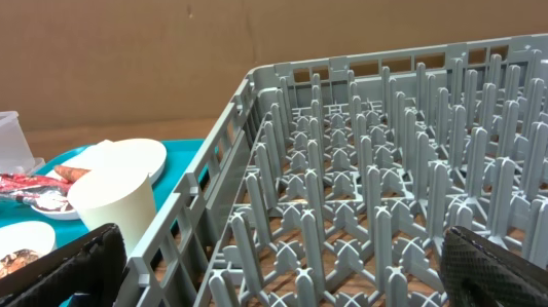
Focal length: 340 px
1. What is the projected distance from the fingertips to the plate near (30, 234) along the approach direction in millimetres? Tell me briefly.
Something like 195 mm.
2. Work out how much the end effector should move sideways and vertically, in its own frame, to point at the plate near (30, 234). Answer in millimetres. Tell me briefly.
The gripper should go 269 mm left and 185 mm down.
